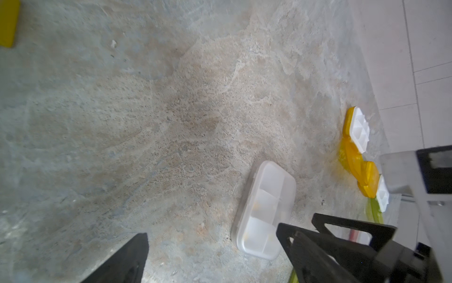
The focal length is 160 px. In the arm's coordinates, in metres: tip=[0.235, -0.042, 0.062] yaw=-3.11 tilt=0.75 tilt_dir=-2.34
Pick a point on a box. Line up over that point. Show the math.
Box: pixel (264, 210)
Where the gripper would land: (186, 212)
Offset right in the picture ≈ 0.098 m
Offset up in the picture ≈ -0.017 m
Picture right, in the arm's axes = (cos(yaw), sin(yaw)) = (cos(-3.11), sin(-3.11)) = (-1.000, -0.032)
Picture up, in the arm's axes = (-sin(yaw), cos(yaw)) = (0.032, -1.000)
Move = offset right × picture right + offset up × picture up = 0.098 × (-1.000, -0.032) + (-0.017) × (0.032, -1.000) = (-0.099, 0.014) m
Goal = tip + move = (0.235, -0.042) + (-0.099, 0.014) = (0.136, -0.028) m
Distance to move = √((-0.099)² + 0.014²) = 0.100 m
Already lined up (within 0.02 m)? 0.100 ≥ 0.02, so no
